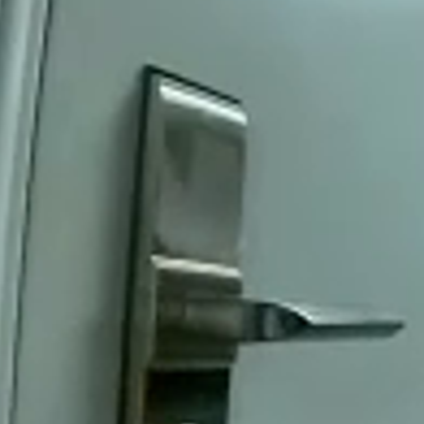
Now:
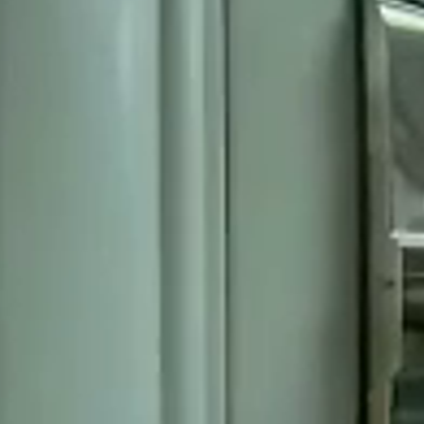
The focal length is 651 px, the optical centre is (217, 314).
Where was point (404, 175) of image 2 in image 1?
[164, 215]
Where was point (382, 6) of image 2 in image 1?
[165, 86]
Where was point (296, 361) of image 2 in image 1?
[67, 349]
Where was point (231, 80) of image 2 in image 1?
[36, 128]
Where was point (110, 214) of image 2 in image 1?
out of view
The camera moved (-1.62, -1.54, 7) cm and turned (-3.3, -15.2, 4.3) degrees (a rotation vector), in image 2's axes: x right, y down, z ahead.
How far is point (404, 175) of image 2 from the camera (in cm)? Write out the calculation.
Match in image 1: (164, 215)
Lens distortion: too large to triangulate
Depth by eye ≈ 23.6 cm
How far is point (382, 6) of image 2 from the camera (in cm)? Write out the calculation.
Match in image 1: (165, 86)
Lens distortion: too large to triangulate
Depth by eye ≈ 23.2 cm
